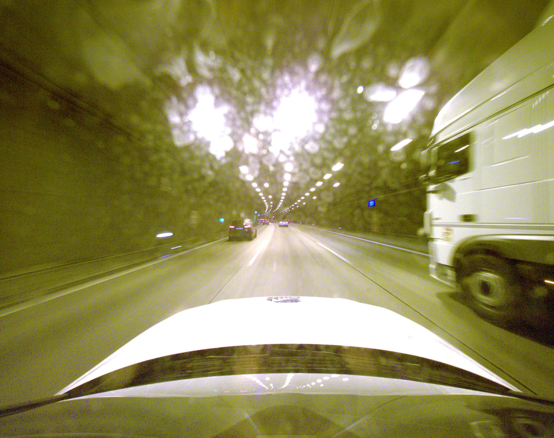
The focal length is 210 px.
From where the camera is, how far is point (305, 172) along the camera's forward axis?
1573cm

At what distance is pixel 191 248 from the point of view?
11618 mm

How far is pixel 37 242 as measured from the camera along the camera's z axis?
5356 millimetres

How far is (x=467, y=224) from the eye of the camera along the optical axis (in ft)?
10.8

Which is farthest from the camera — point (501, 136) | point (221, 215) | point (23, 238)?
point (221, 215)

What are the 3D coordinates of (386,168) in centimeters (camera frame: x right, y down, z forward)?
(714, -328, 1401)

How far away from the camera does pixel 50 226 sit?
5.66m

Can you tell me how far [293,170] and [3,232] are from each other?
13.3 metres

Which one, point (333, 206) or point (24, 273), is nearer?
point (24, 273)

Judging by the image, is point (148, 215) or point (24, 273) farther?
point (148, 215)

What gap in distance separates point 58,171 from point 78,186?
66 cm

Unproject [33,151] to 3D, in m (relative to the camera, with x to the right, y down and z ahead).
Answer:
(-6.30, -1.67, 5.27)

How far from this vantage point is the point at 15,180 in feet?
16.2

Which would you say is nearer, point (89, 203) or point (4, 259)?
point (4, 259)

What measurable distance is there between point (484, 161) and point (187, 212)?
14329mm

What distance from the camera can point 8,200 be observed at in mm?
4780

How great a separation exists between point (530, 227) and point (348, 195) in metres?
27.7

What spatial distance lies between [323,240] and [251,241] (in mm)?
5022

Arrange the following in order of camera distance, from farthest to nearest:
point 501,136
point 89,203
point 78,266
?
1. point 89,203
2. point 78,266
3. point 501,136

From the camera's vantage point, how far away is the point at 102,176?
7.31 meters

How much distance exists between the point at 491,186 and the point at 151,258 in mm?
10138

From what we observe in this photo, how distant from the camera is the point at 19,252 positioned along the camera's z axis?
5.00 metres

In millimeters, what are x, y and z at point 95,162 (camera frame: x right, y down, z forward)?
(-6323, -1865, 7077)
